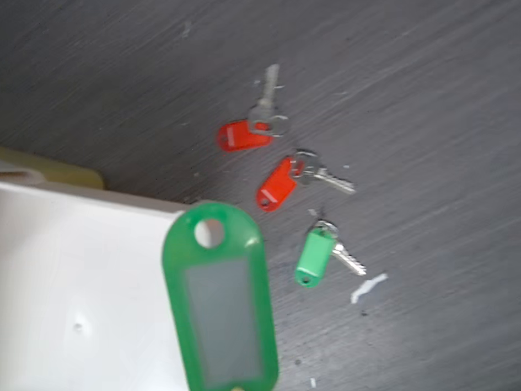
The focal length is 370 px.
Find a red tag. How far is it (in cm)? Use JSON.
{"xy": [236, 139], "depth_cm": 31.1}
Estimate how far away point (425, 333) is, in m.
0.298
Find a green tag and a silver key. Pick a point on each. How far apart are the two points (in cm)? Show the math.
Green tag: at (317, 247), depth ≈ 30.5 cm
Silver key: at (306, 167), depth ≈ 30.2 cm
Difference across the image ≈ 6.2 cm
Depth difference = 30.5 - 30.2 = 0.3 cm
Distance = √(difference across the image² + depth difference²) = √(6.2² + 0.3²) = 6.2 cm
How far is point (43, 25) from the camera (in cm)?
33.6
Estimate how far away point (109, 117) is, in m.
0.333
